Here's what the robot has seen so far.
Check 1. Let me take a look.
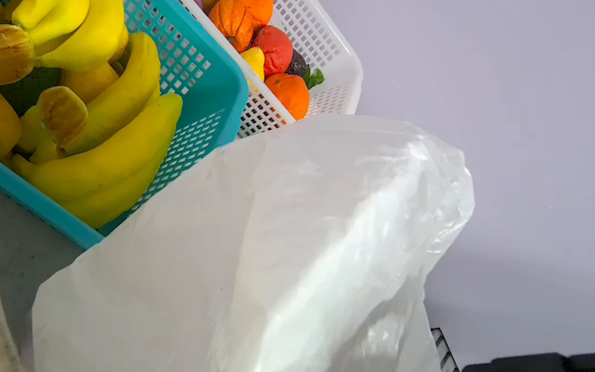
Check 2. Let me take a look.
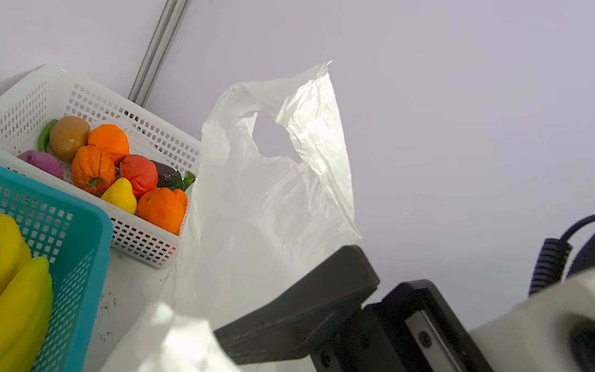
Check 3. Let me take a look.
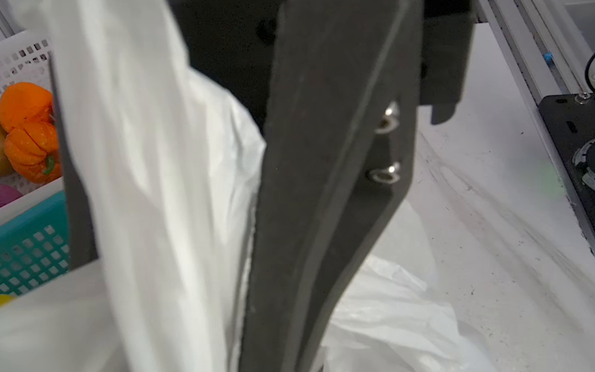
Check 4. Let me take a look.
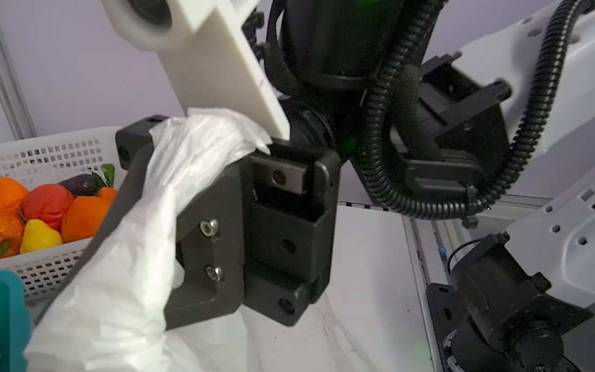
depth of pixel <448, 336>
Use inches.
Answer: 18.3 inches
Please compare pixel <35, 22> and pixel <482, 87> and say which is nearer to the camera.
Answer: pixel <482, 87>
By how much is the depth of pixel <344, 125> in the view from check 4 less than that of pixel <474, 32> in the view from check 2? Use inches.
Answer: 15.8 inches
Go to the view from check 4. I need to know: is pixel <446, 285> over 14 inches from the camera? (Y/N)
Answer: Y
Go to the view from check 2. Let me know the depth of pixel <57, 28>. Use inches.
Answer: 20.8 inches
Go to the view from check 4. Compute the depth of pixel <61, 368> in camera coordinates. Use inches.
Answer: 3.3 inches
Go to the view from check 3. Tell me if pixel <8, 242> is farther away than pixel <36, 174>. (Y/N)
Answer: N
